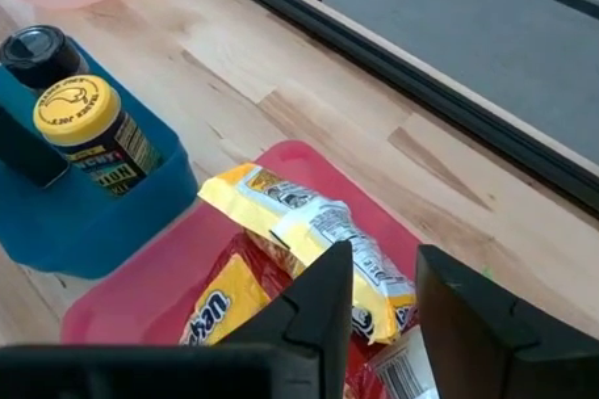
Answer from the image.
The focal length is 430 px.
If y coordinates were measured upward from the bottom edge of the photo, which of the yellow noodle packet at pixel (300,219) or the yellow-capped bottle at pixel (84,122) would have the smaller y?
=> the yellow noodle packet
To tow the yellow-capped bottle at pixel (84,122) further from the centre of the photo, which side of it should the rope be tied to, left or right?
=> left
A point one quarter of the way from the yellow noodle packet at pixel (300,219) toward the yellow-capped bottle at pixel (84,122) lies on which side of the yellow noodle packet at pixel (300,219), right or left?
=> left
